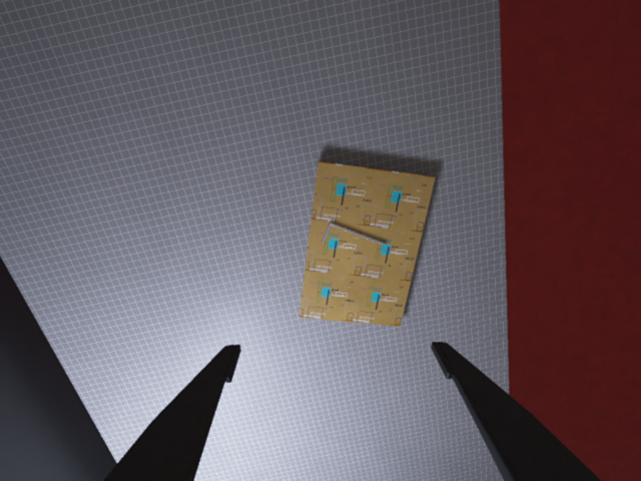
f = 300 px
Input: How much more depth does the spot at (533, 242) have than the book at (354, 261)? Round it.
Output: approx. 82 cm
Input: In this picture, how far from the camera is the spot at (11, 412)? Round it.
Output: approx. 41 cm
Input: quick q: the spot at (57, 188) farther from cam than the spot at (92, 1)?
Output: yes
Input: What's the range from the camera to the hex key at (351, 231)? Round it.
Output: approx. 39 cm
Input: How far into the scene is the spot at (220, 315), counting from the camera? Round it.
Output: approx. 43 cm
Input: How far from the hex key at (351, 231) is the book at (354, 261)? Round it.
Output: approx. 4 cm
Input: What distance separates the spot at (65, 129) from the camera? Round it.
Output: approx. 35 cm
Input: depth from camera for the spot at (241, 290)
Round it.
Output: approx. 42 cm
